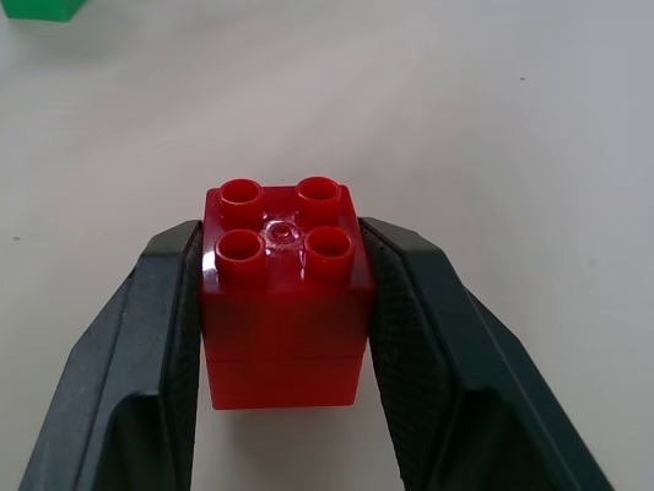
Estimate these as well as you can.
Question: For my lab report, what is the width of the red cube? Give it in cm. Digits only.
Answer: 2.9

Question: Distance of the red cube from the lens? Give it in cm. Digits only.
Answer: 8.0

Question: Give the true size of the red cube along its longest axis. Give it in cm. Digits only.
Answer: 4.6

